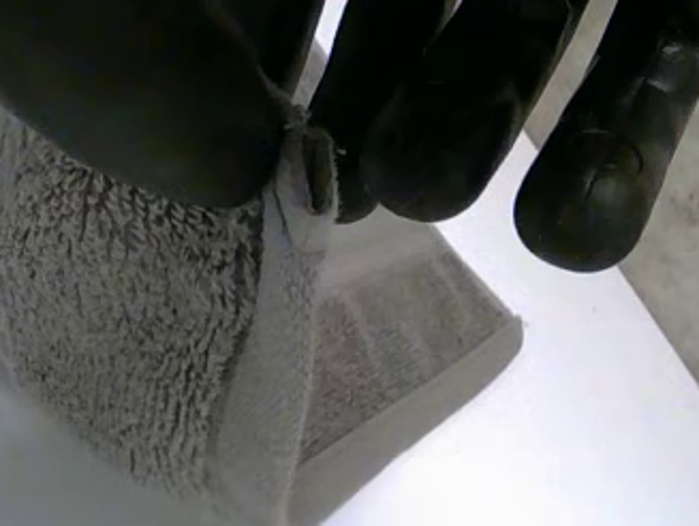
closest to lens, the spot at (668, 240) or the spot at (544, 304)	The spot at (544, 304)
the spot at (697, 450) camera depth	571 mm
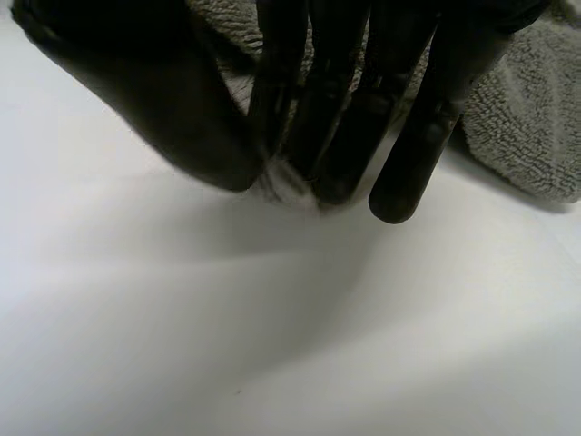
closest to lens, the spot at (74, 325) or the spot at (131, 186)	The spot at (74, 325)
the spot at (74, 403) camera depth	143 mm
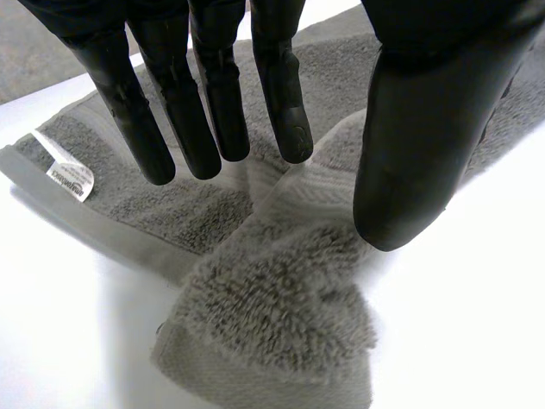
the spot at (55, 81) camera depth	580 mm
